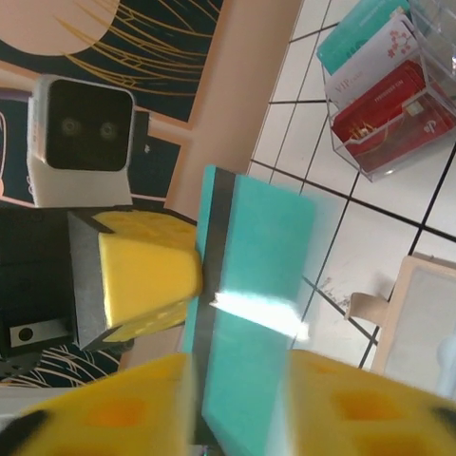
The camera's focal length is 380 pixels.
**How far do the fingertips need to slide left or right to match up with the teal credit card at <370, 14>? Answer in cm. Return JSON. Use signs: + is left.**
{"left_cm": -10.7}

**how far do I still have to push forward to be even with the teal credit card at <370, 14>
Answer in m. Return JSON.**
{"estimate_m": 0.274}

